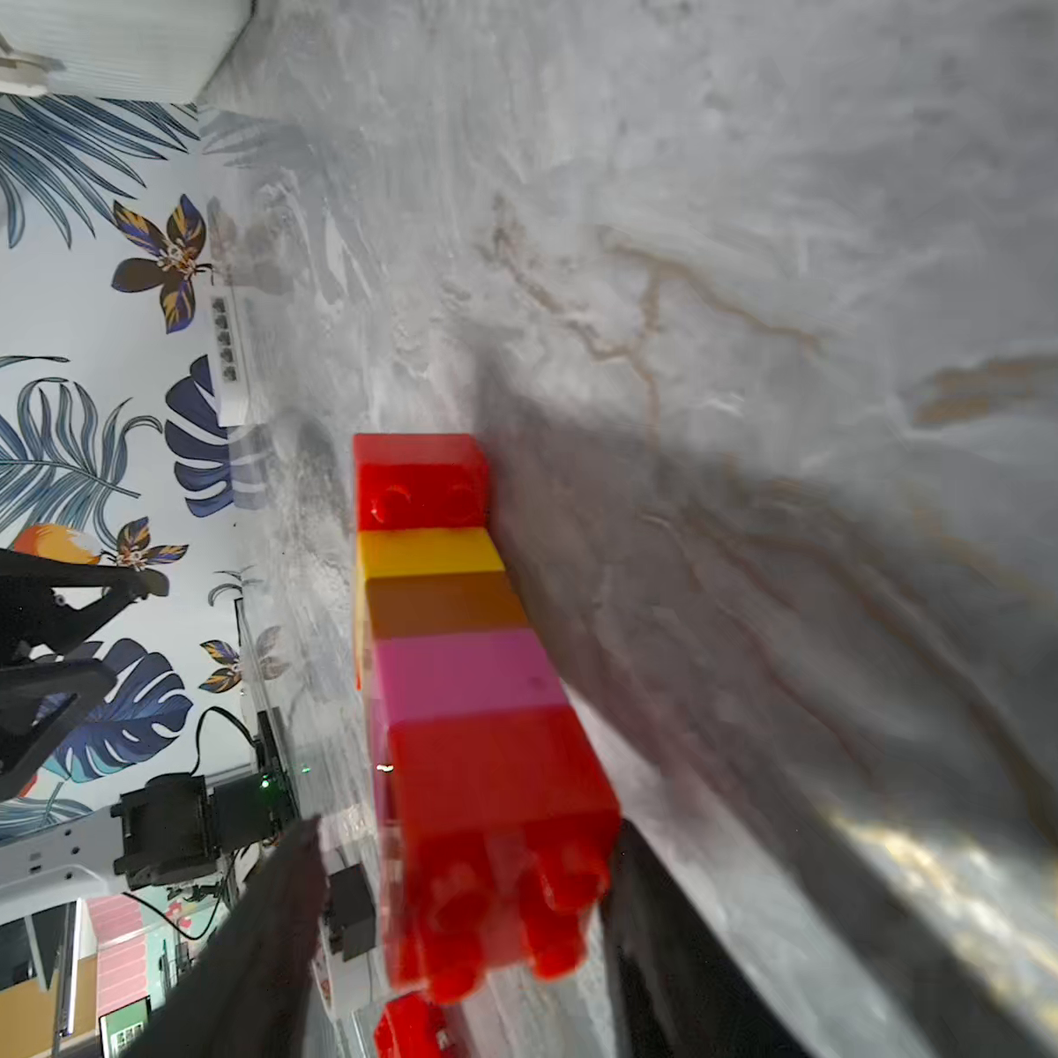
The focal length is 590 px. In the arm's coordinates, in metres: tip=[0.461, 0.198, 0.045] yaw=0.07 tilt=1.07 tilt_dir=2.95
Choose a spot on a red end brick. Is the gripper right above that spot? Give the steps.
Red end brick: at (495, 808)
Where the gripper would land: (644, 777)
Offset right in the image: about 0.010 m (measured in the arm's xy plane; from this camera angle, the point appears left of the landing spot)
Offset up in the image: about 0.016 m (measured in the arm's xy plane; from this camera angle, the point appears below the landing spot)
Image right, in the arm's axes = (cos(yaw), sin(yaw)) = (cos(0.07), sin(0.07)) = (0.998, 0.070)
Image up, in the arm's axes = (-sin(yaw), cos(yaw)) = (-0.070, 0.998)
Move = offset right * image right + offset up * image up = 0.010 * (0.998, 0.070) + 0.016 * (-0.070, 0.998) = (0.009, 0.017) m
Goal = tip + move = (0.461, 0.198) + (0.009, 0.017) = (0.470, 0.215) m
Length of the move = sqrt(0.009^2 + 0.017^2) = 0.019 m
Lined up (within 0.02 m)? 0.019 < 0.02, so yes
